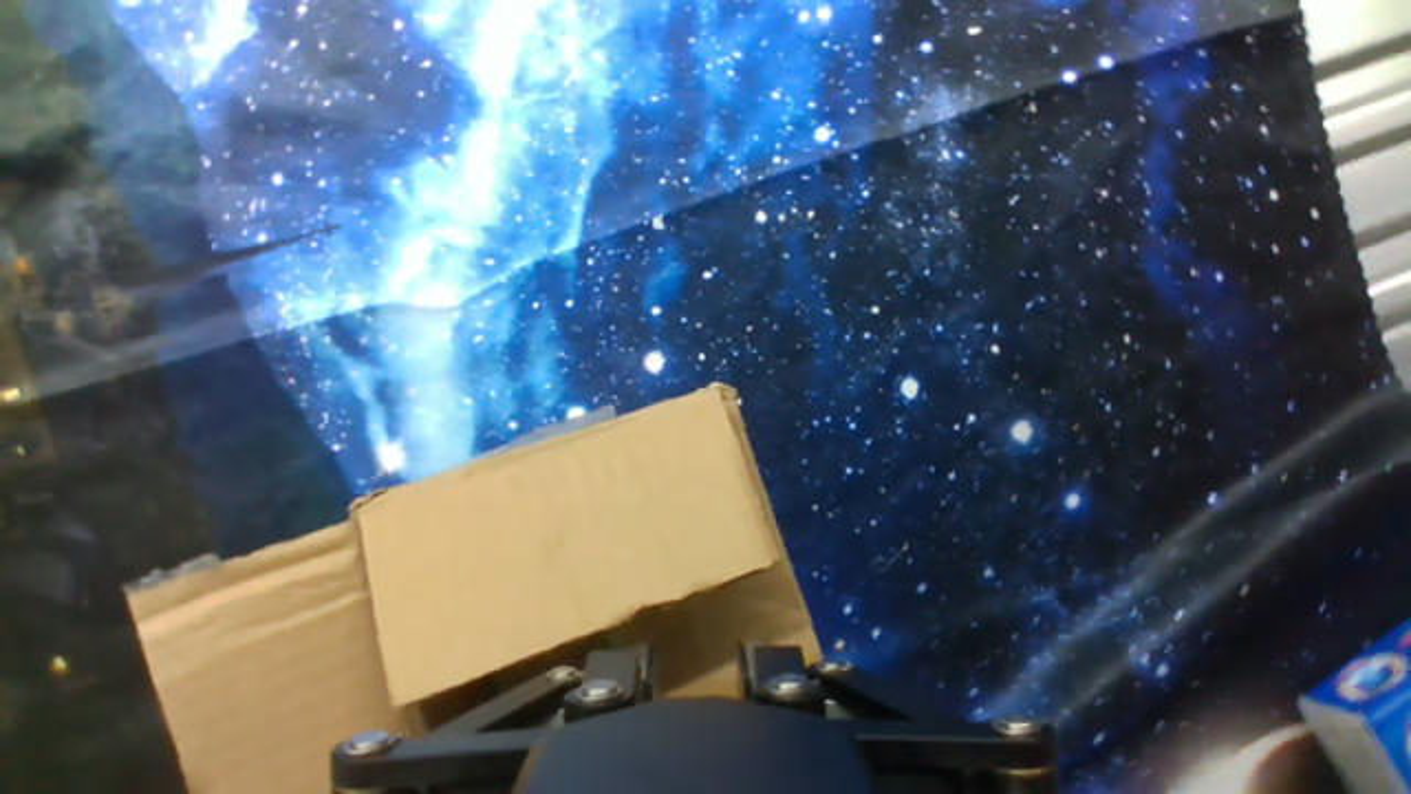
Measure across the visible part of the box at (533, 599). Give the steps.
Actual size ≈ 15.7 cm
Edge pixels: (166, 715), (772, 525)
Size in pixels = √((772 − 166)² + (715 − 525)²) = 635 px
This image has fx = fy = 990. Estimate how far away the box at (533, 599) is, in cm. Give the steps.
Distance = focal length × actual size ÷ size in pixels = 990 × 15.7 ÷ 635 = 24.5 cm
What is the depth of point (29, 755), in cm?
38.9
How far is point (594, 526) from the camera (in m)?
0.267
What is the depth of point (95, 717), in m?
0.394
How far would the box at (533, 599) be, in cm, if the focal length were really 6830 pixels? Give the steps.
Distance = focal length × actual size ÷ size in pixels = 6830 × 15.7 ÷ 635 = 168.9 cm
